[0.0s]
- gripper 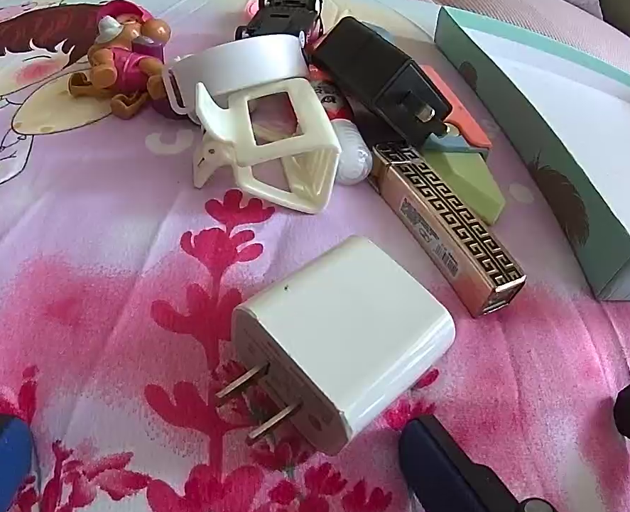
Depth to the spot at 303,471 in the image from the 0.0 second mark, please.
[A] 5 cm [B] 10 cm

B

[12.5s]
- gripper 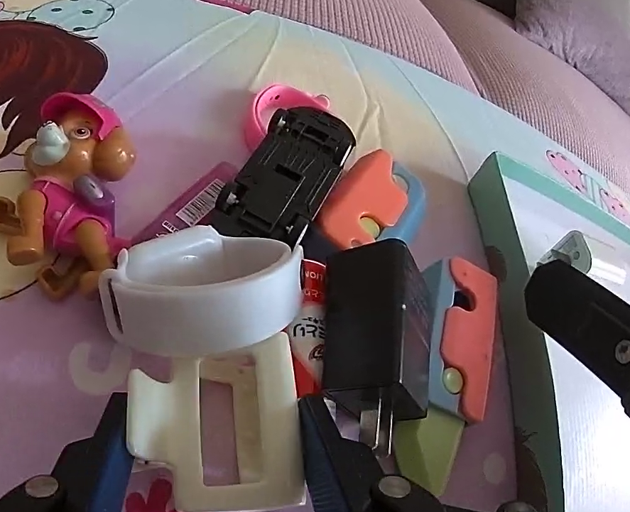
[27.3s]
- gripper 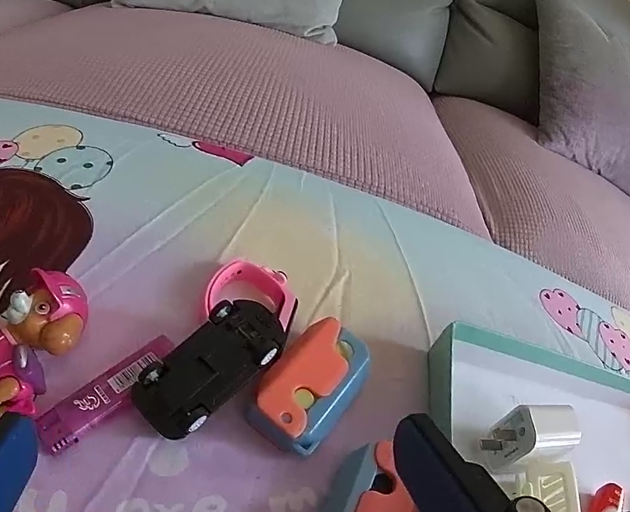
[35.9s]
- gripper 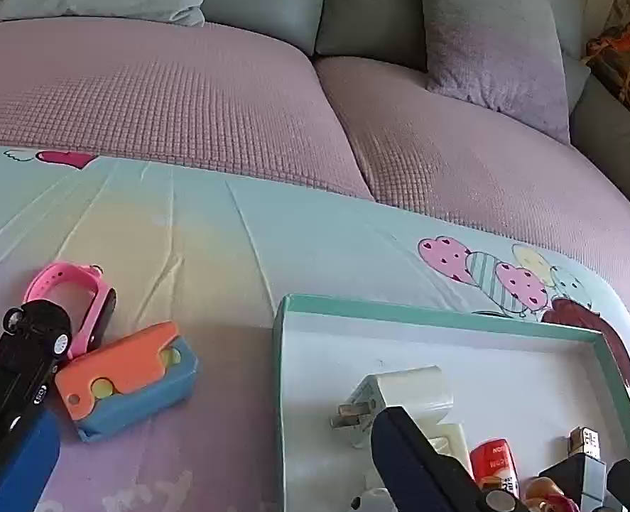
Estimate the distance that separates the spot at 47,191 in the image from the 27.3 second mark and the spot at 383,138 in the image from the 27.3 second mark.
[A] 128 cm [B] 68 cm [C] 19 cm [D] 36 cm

D

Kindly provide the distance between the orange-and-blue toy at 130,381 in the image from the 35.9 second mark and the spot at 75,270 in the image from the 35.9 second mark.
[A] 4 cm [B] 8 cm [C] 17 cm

B

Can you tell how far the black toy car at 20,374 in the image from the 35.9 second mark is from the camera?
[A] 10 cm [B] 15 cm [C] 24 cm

B

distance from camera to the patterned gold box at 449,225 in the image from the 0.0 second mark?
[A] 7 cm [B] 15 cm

B

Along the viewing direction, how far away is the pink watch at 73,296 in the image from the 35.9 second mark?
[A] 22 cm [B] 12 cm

A

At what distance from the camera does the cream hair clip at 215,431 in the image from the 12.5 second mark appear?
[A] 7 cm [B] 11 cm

B

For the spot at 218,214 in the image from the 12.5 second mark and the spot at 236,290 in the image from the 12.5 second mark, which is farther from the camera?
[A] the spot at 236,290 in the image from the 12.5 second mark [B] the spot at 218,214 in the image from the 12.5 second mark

B

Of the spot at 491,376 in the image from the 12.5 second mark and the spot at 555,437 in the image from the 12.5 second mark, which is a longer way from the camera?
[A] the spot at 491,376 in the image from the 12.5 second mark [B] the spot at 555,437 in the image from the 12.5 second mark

A

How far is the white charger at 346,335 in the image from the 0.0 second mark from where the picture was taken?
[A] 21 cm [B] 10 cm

B

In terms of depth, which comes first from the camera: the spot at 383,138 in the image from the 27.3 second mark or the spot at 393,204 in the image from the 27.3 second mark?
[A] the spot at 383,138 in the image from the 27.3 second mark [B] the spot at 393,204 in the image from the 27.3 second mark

B

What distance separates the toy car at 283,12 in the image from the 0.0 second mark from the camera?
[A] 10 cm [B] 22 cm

B

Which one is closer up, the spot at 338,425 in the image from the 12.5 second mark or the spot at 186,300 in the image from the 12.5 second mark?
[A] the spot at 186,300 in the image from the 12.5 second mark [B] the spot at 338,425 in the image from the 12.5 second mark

A

